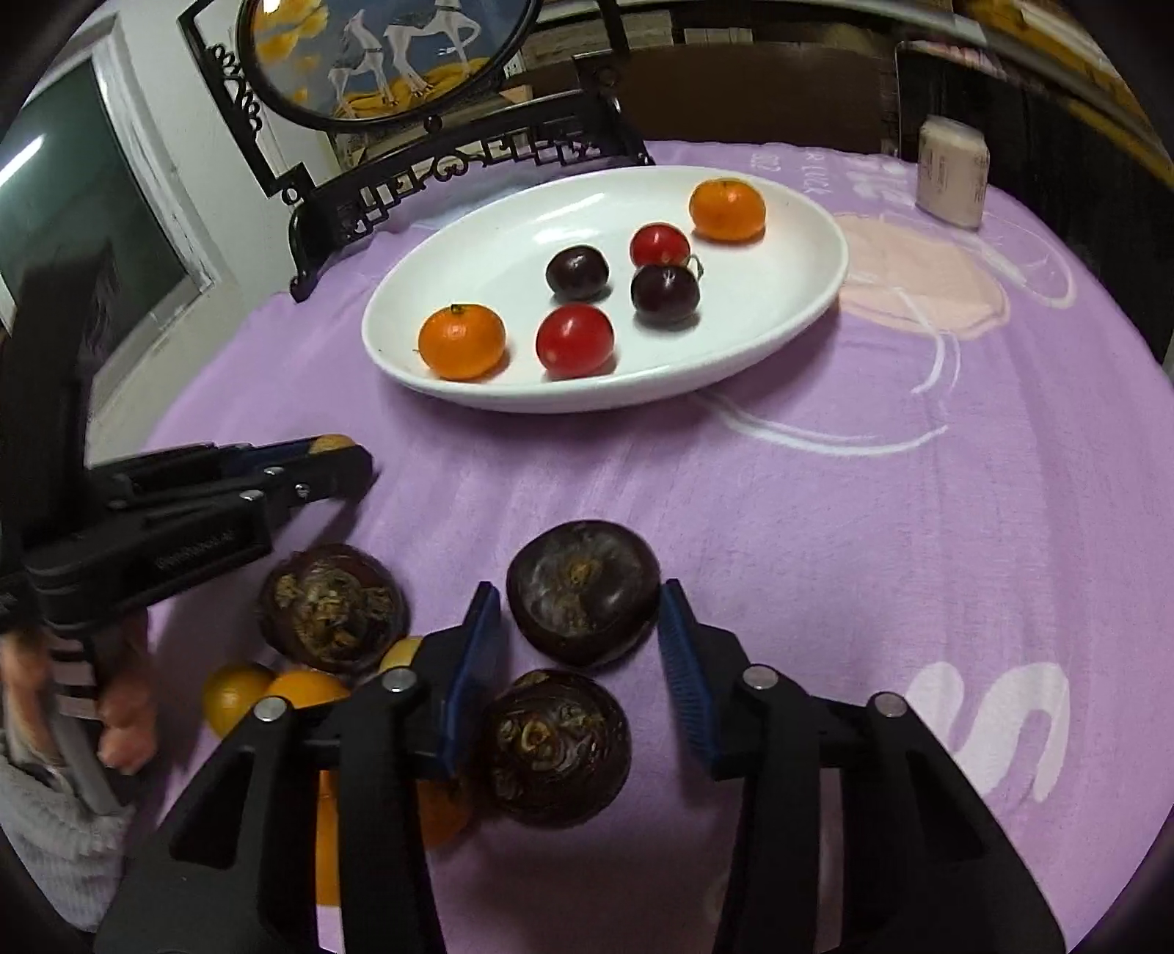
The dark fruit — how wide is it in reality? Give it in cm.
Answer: 4.1 cm.
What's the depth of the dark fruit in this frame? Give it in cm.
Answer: 11.4 cm.
